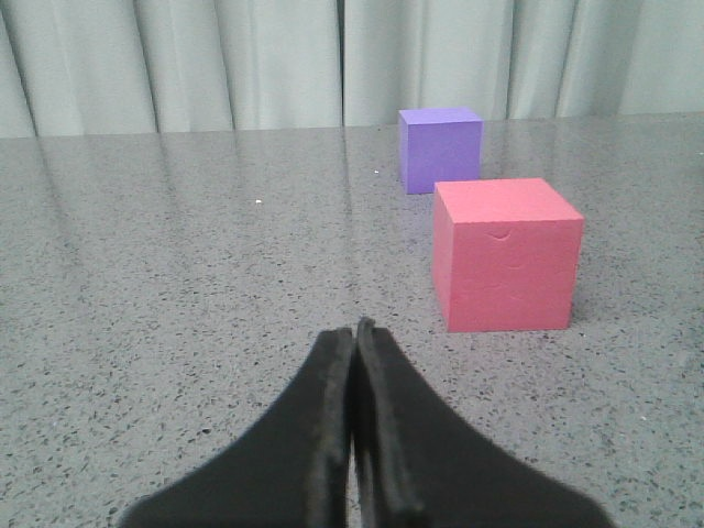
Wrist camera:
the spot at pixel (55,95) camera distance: 67.4 cm
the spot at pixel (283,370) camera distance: 24.8 cm
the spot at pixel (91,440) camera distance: 21.2 cm
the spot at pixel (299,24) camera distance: 65.1 cm
